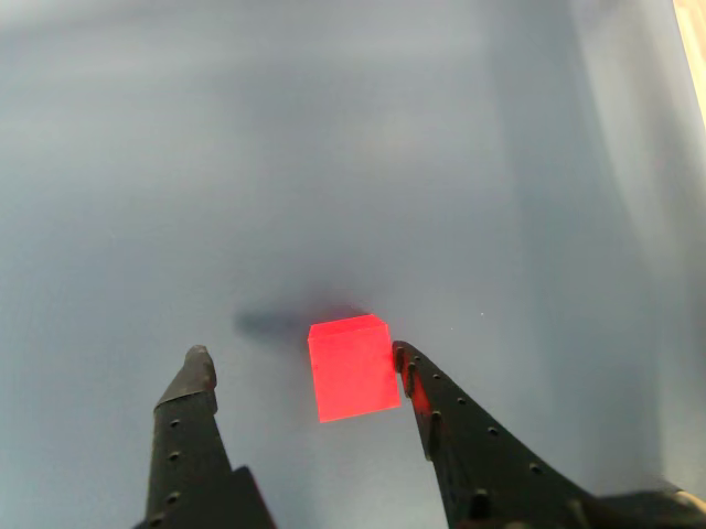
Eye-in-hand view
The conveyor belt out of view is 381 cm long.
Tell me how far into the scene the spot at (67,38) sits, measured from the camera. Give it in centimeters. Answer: I'd say 13.7 cm.
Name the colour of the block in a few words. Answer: Bright red
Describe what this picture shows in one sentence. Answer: Two black gripper fingers reach in on either side of a small red block resting on a smooth grey surface.
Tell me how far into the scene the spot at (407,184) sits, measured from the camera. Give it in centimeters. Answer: Roughly 15.8 cm from the viewpoint.
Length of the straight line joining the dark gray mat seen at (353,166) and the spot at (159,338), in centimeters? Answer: 14.3 cm
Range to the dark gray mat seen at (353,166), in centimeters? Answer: It's about 15.5 cm away.
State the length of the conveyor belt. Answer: 381 cm
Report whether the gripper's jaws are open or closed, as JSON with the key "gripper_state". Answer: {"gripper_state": "open"}
